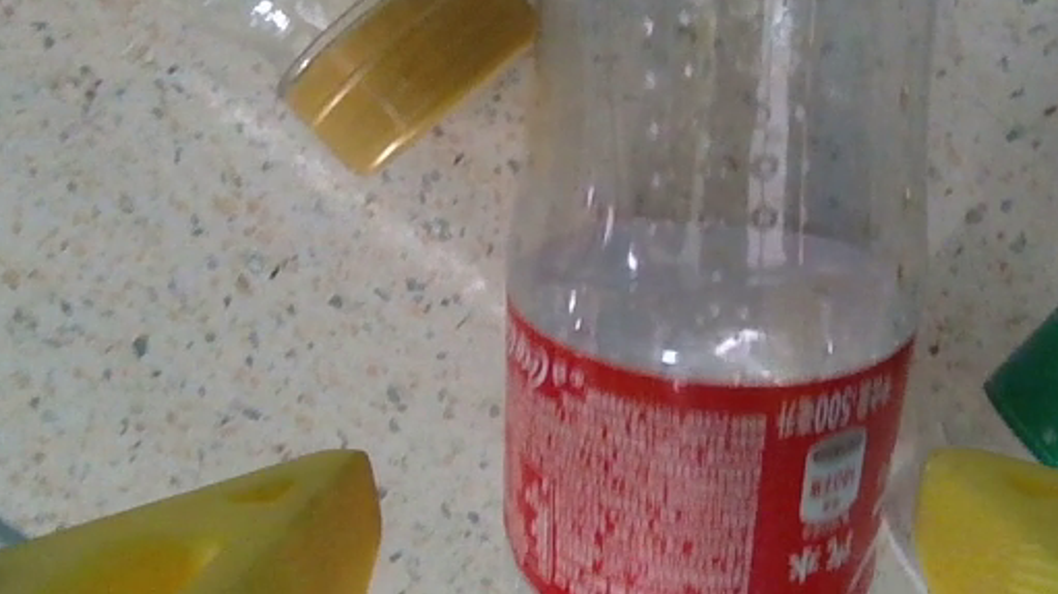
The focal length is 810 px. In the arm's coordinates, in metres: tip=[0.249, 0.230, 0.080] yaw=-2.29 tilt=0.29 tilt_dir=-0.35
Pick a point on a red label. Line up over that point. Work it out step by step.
Red label: at (713, 493)
Going straight down, the gripper lands at: (651, 449)
Offset right in the picture: about 0.008 m
Offset up in the picture: about -0.006 m
Picture right, in the arm's axes = (cos(yaw), sin(yaw)) = (cos(-2.29), sin(-2.29)) = (-0.659, -0.752)
Picture up, in the arm's axes = (-sin(yaw), cos(yaw)) = (0.752, -0.659)
Move = offset right * picture right + offset up * picture up = 0.008 * (-0.659, -0.752) + (-0.006) * (0.752, -0.659) = (-0.010, -0.002) m
New position = tip + move = (0.249, 0.230) + (-0.010, -0.002) = (0.239, 0.228) m
Length of the move = sqrt((-0.010)^2 + (-0.002)^2) = 0.010 m
Already lined up (within 0.02 m)? 0.010 < 0.02, so yes
